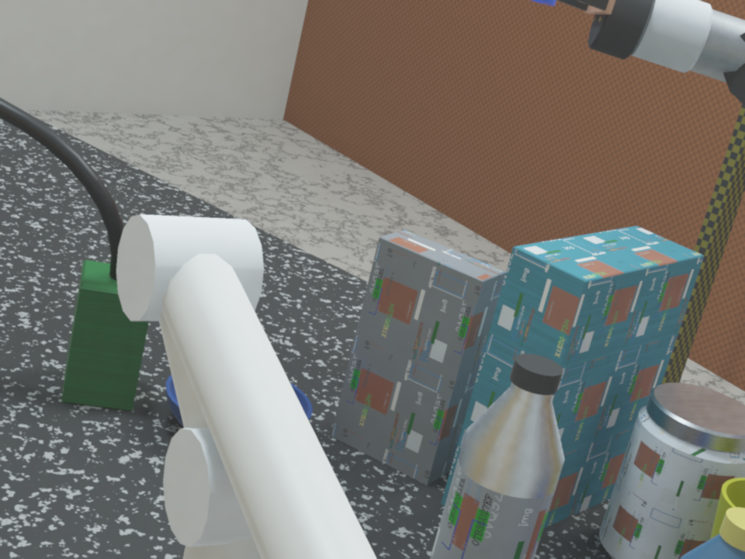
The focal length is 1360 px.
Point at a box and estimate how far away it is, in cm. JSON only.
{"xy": [597, 340], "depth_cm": 96.5}
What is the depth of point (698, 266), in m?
1.043
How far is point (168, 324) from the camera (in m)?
0.681
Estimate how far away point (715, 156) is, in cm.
365.1
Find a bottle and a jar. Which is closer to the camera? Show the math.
Bottle: pixel (506, 470), depth ≈ 81.7 cm
Jar: pixel (674, 473), depth ≈ 95.5 cm
Comparison: 81.7 < 95.5
Closer to the camera: bottle
